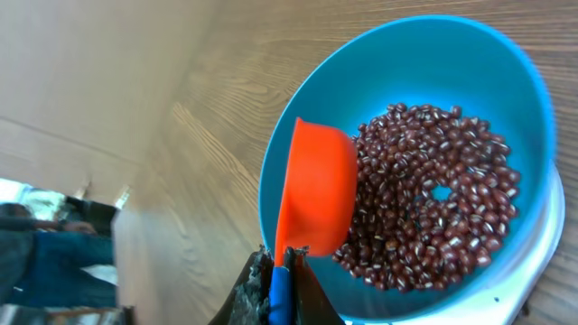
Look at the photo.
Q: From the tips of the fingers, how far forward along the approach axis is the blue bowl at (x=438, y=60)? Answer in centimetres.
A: 11.5 centimetres
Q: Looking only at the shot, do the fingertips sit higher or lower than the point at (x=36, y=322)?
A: higher
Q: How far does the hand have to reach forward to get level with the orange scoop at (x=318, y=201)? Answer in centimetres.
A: 2.8 centimetres
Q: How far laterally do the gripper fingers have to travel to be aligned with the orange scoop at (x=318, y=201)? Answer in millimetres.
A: right by 13 millimetres
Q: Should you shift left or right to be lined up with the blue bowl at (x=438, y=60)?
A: right
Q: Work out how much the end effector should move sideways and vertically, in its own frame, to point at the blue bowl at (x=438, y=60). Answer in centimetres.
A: right by 9.1 centimetres, then up by 5.4 centimetres
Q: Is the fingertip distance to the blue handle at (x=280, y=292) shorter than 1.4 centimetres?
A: no
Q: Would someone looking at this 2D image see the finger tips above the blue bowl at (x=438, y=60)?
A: no
